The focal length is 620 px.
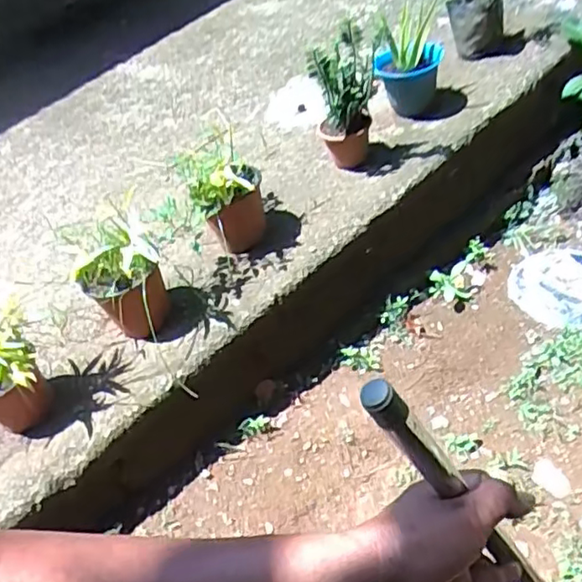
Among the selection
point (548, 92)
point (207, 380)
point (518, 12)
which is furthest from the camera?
point (518, 12)

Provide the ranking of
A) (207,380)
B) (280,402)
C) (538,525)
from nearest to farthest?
(538,525)
(207,380)
(280,402)

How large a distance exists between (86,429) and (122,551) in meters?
1.065

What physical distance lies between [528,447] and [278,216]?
2.918 ft

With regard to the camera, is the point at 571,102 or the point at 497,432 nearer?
the point at 497,432

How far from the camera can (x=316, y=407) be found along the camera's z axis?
152.4 centimetres

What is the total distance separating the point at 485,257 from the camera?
6.055 feet

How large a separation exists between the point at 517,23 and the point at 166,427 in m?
1.831

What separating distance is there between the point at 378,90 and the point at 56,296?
1.078 metres

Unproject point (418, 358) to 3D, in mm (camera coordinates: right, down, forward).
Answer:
(326, 173, 1600)

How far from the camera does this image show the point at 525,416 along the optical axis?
1416mm

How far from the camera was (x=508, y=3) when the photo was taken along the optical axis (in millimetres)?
2192

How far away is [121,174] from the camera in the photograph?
7.472ft

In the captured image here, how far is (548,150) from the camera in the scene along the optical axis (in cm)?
200.2

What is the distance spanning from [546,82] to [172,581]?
76.73 inches

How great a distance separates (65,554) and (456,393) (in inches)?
51.71

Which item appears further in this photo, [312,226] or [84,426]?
[312,226]

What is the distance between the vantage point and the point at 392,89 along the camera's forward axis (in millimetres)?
1784

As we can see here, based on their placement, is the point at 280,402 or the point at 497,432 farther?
the point at 280,402

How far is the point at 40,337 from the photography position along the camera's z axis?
155.8cm

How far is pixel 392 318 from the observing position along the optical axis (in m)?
1.659

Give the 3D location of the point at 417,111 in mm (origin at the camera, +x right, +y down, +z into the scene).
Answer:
(382, -541, 1884)

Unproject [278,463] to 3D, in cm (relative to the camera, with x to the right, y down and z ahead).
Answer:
(-2.8, 39.4, 142.3)
